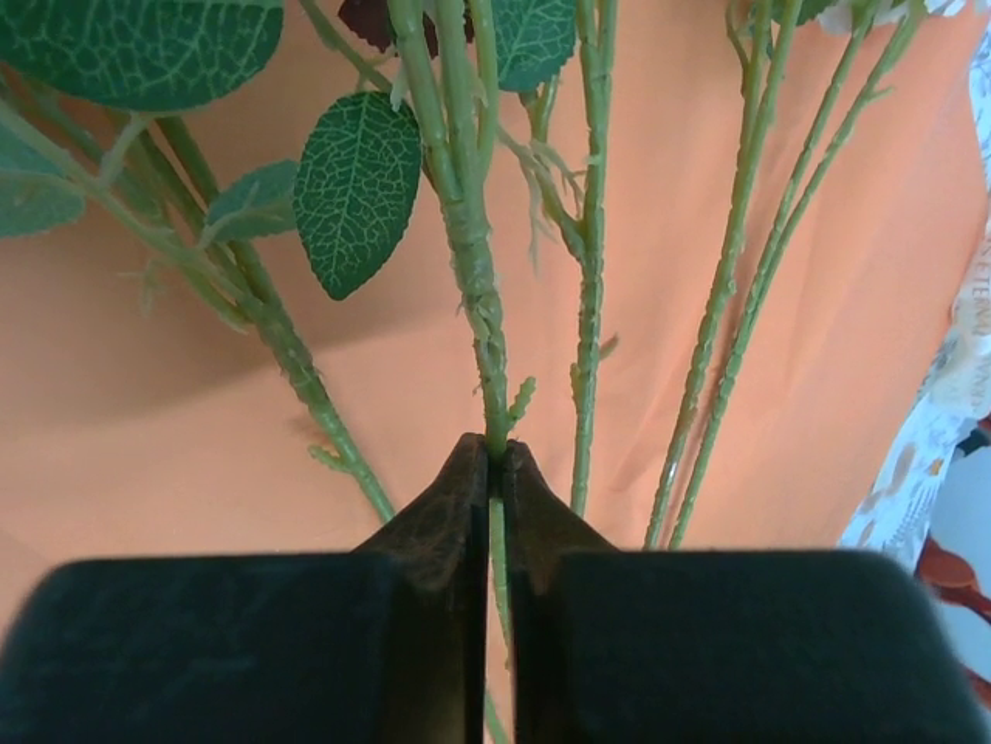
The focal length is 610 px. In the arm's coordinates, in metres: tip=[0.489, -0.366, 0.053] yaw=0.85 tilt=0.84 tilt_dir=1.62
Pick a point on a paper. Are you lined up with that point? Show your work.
Paper: at (155, 403)
Where the gripper would land if lowered straight down: (424, 409)
Error right in the picture ≈ -0.067 m
Error up in the picture ≈ 0.017 m
Picture right, in the arm's axes = (cos(yaw), sin(yaw)) = (cos(0.85), sin(0.85)) = (0.660, 0.751)
Picture up, in the arm's axes = (-sin(yaw), cos(yaw)) = (-0.751, 0.660)
Move = error right × picture right + error up × picture up = -0.067 × (0.660, 0.751) + 0.017 × (-0.751, 0.660) = (-0.057, -0.039) m
Goal = tip + move = (0.489, -0.366) + (-0.057, -0.039) = (0.432, -0.405) m
Length of the move = √((-0.057)² + (-0.039)²) = 0.069 m
Lined up (within 0.02 m)? 0.069 ≥ 0.02, so no
